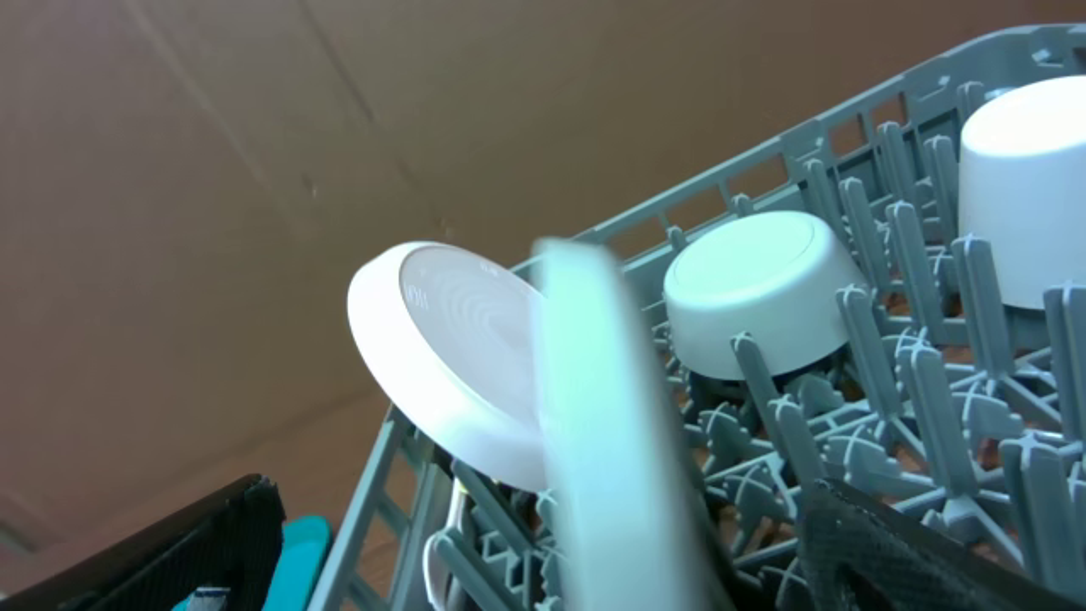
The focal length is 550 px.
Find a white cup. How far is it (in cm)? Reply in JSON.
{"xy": [1024, 134], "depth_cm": 22.7}
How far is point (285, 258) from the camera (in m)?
0.627
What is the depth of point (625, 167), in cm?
57.9
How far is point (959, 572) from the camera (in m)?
0.061
